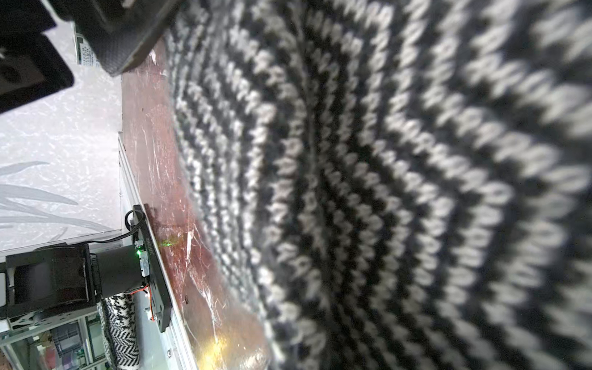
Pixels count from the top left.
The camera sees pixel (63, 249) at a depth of 32.2 cm.
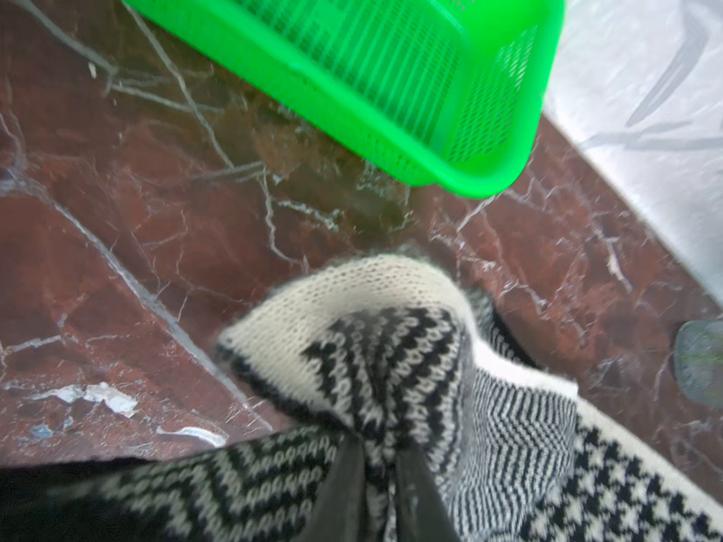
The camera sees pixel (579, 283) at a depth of 39.4 cm.
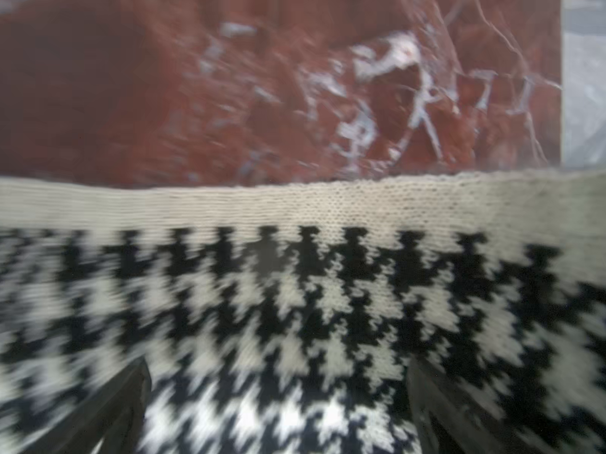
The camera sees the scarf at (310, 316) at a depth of 12.2 cm.
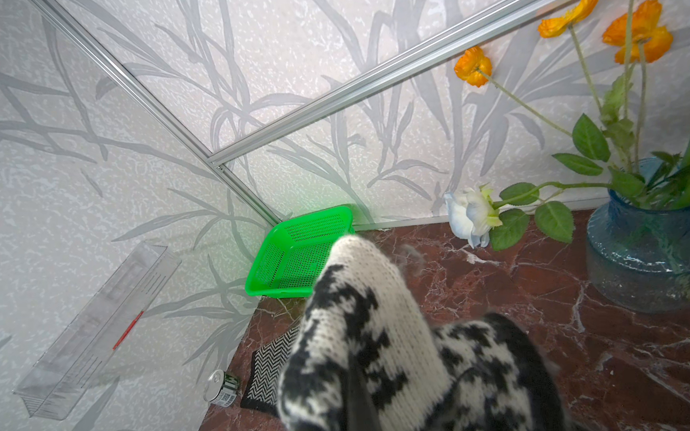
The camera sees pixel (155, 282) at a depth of 66.1 cm.
